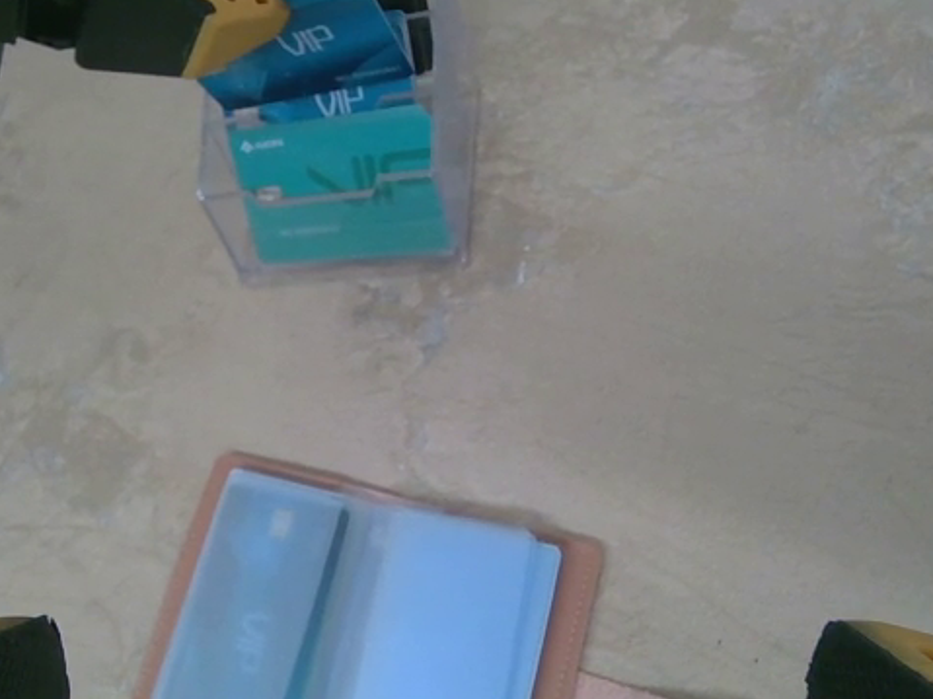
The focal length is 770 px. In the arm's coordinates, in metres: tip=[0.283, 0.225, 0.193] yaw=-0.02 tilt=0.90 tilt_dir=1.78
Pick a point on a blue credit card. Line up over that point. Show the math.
Blue credit card: at (337, 41)
Spot straight below the gripper: (580, 684)
Gap right in the image ~ -0.070 m
Gap up in the image ~ 0.233 m
Image right, in the arm's axes = (cos(yaw), sin(yaw)) = (cos(-0.02), sin(-0.02)) = (1.000, -0.020)
Image up, in the arm's axes = (-sin(yaw), cos(yaw)) = (0.020, 1.000)
Move = gap right * image right + gap up * image up = -0.070 * (1.000, -0.020) + 0.233 * (0.020, 1.000) = (-0.065, 0.234) m
Target = tip + move = (0.283, 0.225) + (-0.065, 0.234) = (0.218, 0.459) m
Length of the move = sqrt((-0.065)**2 + 0.234**2) = 0.243 m
Lined up before moving (within 0.02 m)? 0.243 >= 0.02, so no
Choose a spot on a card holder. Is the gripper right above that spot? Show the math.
Card holder: at (341, 189)
Spot straight below the gripper: (580, 684)
Gap right in the image ~ -0.079 m
Gap up in the image ~ 0.186 m
Image right, in the arm's axes = (cos(yaw), sin(yaw)) = (cos(-0.02), sin(-0.02)) = (1.000, -0.020)
Image up, in the arm's axes = (-sin(yaw), cos(yaw)) = (0.020, 1.000)
Move = gap right * image right + gap up * image up = -0.079 * (1.000, -0.020) + 0.186 * (0.020, 1.000) = (-0.075, 0.188) m
Target = tip + move = (0.283, 0.225) + (-0.075, 0.188) = (0.208, 0.413) m
Length of the move = sqrt((-0.075)**2 + 0.188**2) = 0.202 m
Lined up (within 0.02 m)? 0.202 >= 0.02, so no
